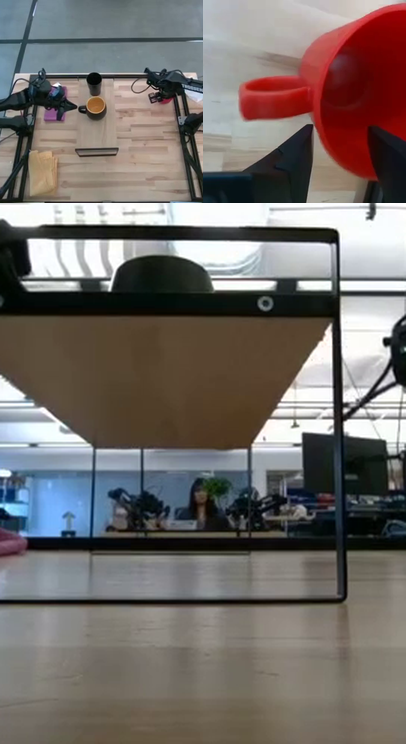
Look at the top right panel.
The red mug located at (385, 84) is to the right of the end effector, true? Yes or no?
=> Yes
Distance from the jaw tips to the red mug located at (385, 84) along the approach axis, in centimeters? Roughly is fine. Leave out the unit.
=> 6
